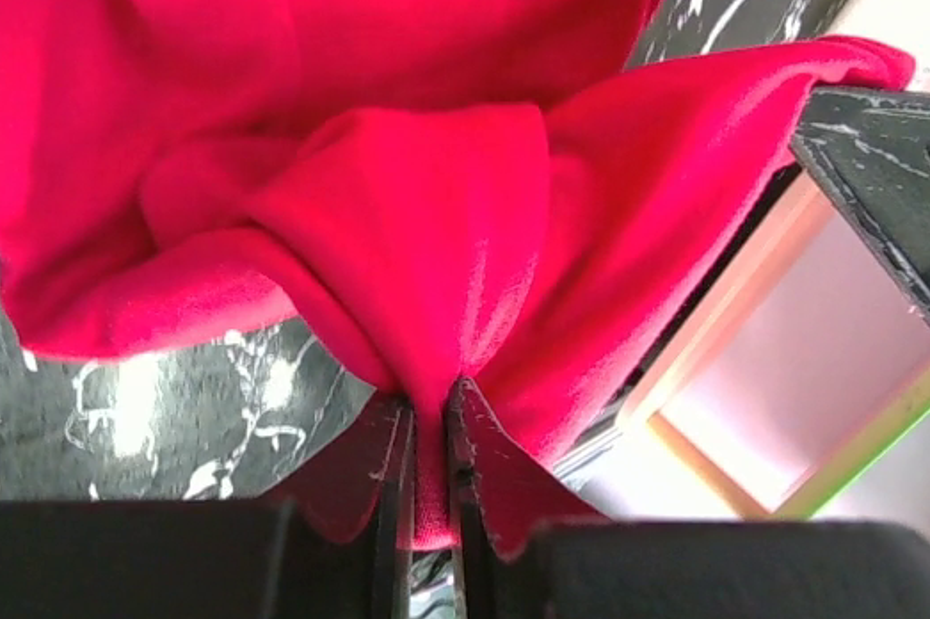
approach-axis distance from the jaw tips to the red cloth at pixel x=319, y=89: 0.076 metres.
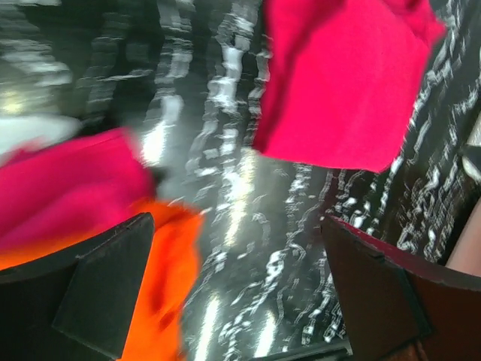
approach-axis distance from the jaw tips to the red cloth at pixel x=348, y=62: 0.212 metres.
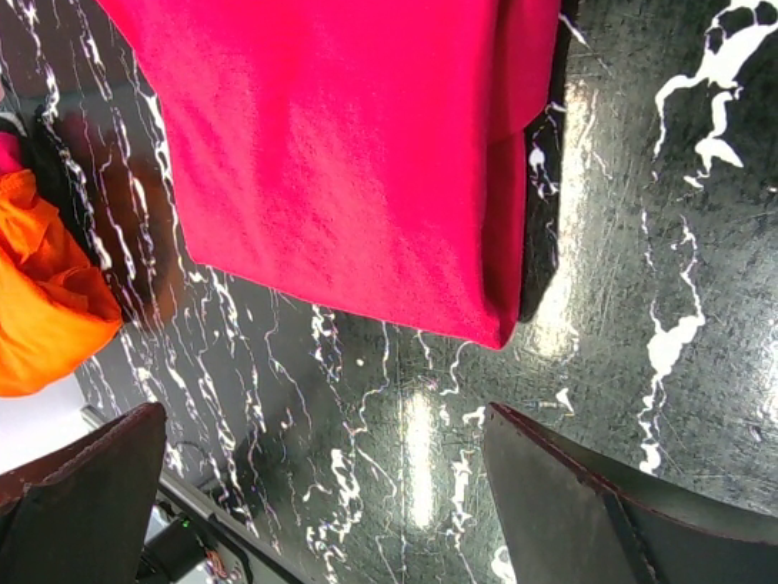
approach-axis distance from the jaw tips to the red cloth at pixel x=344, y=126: 0.123 metres.
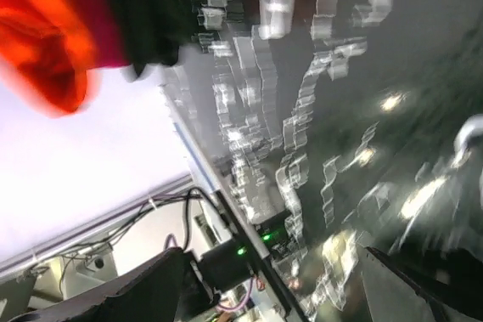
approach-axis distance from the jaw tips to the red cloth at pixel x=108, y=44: 0.139 metres.
